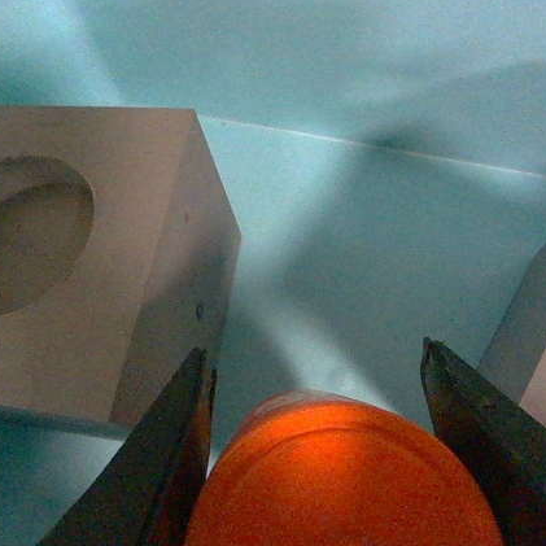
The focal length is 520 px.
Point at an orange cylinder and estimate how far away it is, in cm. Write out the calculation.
Position in the image: (343, 475)
Opposite edges: (213, 468), (466, 468)
Size in the image = 466 − 213 = 253 px
True size ≈ 3.5 cm
Depth = focal length × true size / size in the image = 520 × 3.5 / 253 = 7.2 cm
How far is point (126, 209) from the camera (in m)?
0.142
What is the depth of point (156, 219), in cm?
13.9
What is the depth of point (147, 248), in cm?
13.5
